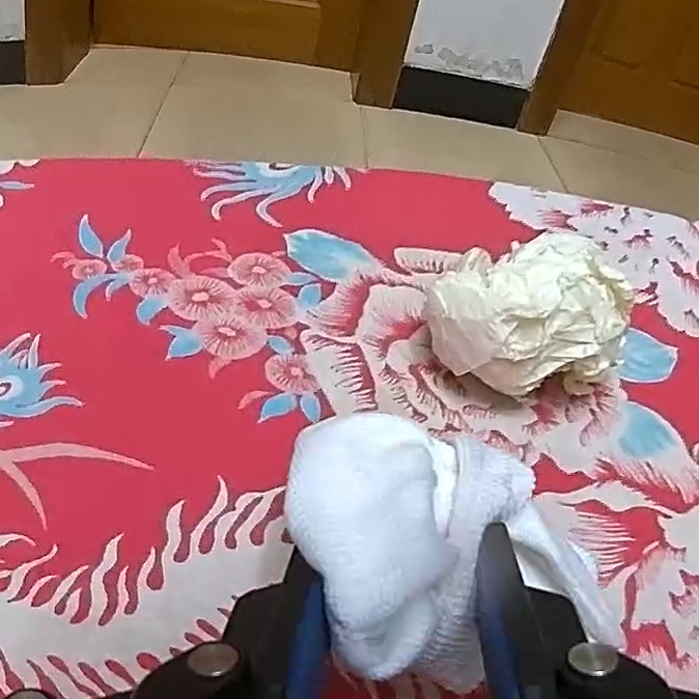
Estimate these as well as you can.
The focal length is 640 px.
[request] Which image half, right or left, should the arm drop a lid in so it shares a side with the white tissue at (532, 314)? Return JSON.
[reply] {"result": "right"}
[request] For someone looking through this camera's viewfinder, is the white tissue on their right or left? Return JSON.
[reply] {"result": "right"}
